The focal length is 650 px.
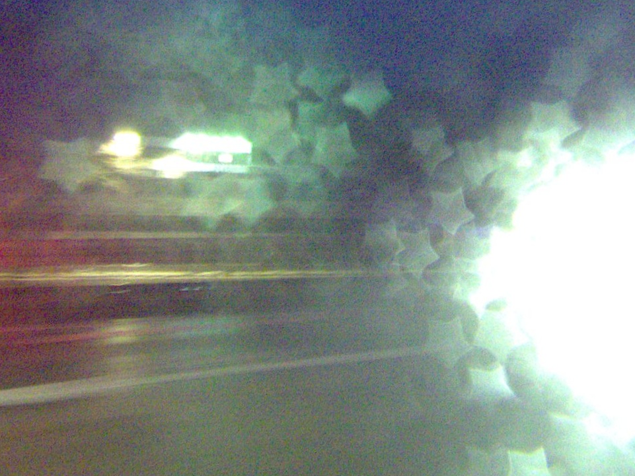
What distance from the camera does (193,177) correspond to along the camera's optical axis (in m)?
26.4

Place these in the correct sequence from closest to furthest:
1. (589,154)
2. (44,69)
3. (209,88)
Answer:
(44,69) < (209,88) < (589,154)

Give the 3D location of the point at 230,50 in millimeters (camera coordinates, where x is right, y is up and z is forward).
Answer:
(-3440, 7089, 25245)

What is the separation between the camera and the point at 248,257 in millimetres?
8813

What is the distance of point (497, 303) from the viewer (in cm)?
812

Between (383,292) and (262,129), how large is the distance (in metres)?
18.5

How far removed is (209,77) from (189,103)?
1814 millimetres

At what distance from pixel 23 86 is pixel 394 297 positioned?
734 inches

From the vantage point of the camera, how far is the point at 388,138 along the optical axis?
29.8m

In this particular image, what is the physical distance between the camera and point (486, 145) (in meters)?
32.7

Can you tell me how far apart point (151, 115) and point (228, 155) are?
3.39 m

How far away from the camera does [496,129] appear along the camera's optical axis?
34.8 metres

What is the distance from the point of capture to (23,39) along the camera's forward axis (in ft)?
71.3

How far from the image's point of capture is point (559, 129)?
110ft

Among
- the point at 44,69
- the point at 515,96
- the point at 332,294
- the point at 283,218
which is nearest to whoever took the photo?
the point at 332,294

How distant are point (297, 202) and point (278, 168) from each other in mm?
18063

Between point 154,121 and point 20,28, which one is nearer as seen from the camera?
point 20,28

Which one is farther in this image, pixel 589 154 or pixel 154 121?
pixel 589 154

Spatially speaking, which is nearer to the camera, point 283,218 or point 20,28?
point 20,28

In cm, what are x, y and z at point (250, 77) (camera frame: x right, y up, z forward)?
(-269, 623, 2596)

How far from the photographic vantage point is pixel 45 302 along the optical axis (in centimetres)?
792

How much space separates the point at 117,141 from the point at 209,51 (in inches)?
462

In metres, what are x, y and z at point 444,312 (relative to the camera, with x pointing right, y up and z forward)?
(1.55, -0.87, 7.99)
